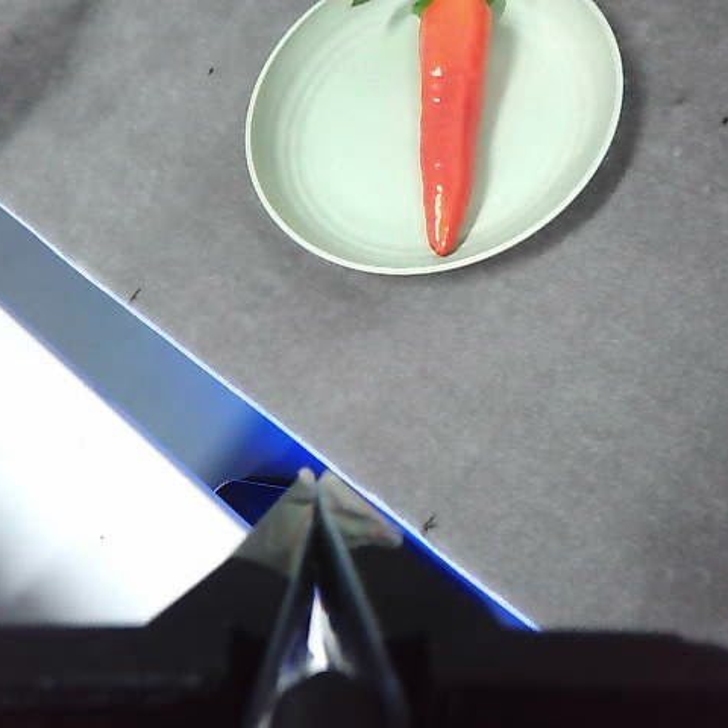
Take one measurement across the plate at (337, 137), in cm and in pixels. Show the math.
Actual size ≈ 19.4 cm
Opposite edges: (246, 137), (613, 137)
Apparent size = 613 − 246 = 367 px
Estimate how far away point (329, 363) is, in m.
0.363
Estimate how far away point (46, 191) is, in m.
0.454
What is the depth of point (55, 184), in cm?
45.4
